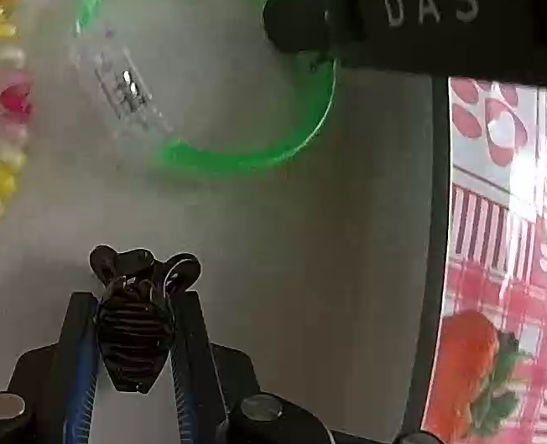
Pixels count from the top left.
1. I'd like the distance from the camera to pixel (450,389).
Roughly 0.174 m.
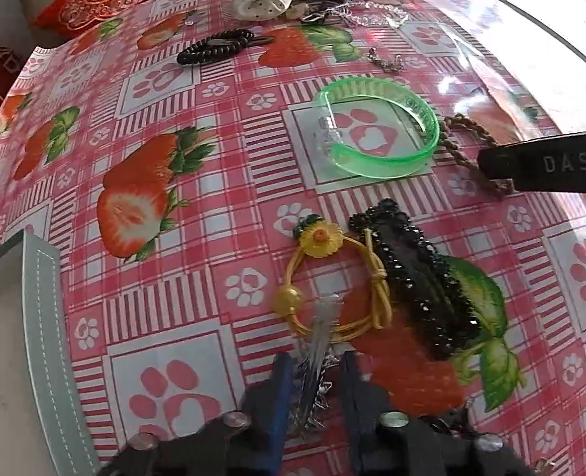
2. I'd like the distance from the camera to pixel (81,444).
Roughly 0.100 m.
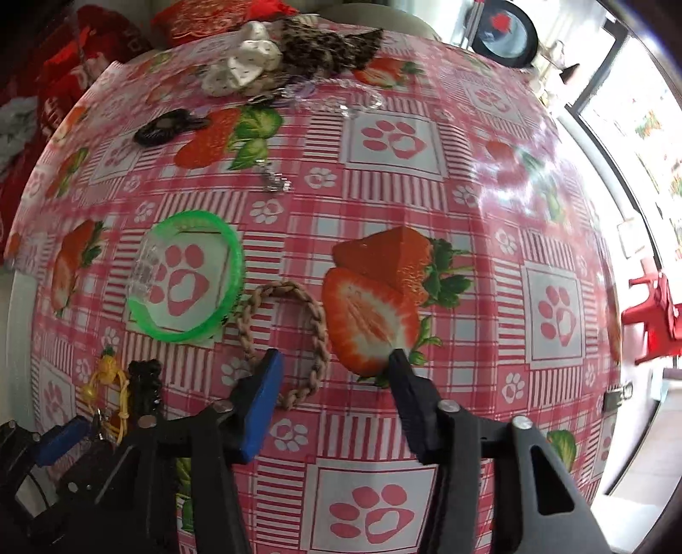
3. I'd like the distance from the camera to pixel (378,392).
Roughly 0.122 m.
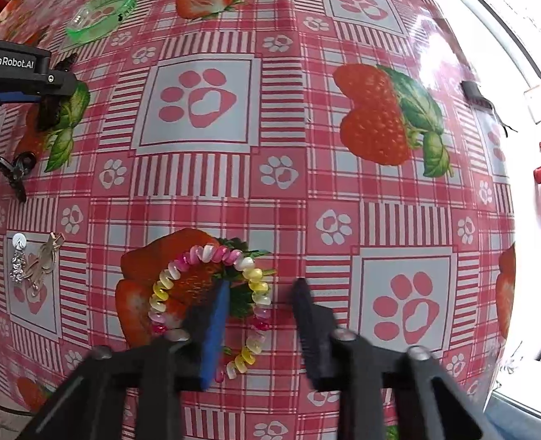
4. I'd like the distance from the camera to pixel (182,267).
Roughly 0.118 m.
